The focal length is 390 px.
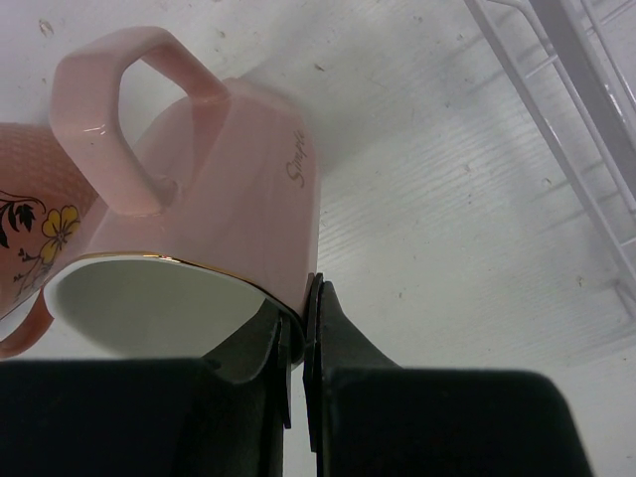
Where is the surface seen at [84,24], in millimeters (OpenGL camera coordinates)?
(-119, 108, -190)

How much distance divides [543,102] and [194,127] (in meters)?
0.159

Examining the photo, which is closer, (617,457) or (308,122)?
(308,122)

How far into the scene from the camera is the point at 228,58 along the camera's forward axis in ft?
0.622

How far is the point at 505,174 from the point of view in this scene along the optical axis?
0.199 meters

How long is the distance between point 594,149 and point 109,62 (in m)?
0.208

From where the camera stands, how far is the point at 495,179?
7.90 inches

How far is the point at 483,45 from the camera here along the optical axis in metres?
0.174

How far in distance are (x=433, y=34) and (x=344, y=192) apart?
0.285 feet

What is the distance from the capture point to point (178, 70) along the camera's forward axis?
119mm

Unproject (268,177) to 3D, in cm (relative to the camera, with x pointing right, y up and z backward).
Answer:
(-1.8, 2.1, -12.4)

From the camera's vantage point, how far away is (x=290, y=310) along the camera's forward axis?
0.106 metres

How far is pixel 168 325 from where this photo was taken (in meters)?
0.148

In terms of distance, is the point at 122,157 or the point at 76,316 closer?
the point at 122,157

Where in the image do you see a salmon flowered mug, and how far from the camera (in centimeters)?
(25, 224), 14.6 centimeters

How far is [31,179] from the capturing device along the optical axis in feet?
0.507

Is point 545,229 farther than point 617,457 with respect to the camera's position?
No

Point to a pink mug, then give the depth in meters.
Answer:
(234,189), 0.113 meters

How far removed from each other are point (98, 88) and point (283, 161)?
0.064m
